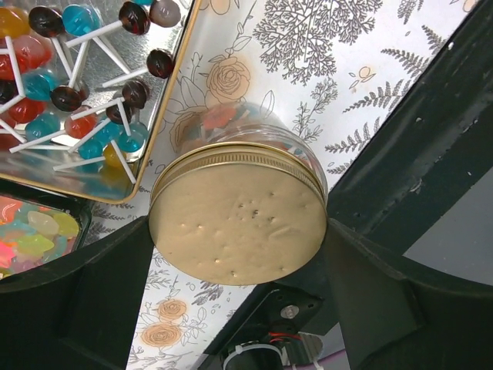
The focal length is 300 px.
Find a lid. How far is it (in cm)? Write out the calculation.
Location: (239, 216)
Endpoints: (149, 213), (326, 213)
Size in the image = 326 − 149 = 177 px
Real size ≈ 7.7 cm
Depth = focal length × real size ÷ size in the image = 300 × 7.7 ÷ 177 = 13.1 cm
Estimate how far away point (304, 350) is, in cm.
36.9
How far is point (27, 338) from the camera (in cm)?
6.2
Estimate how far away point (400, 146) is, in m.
0.234
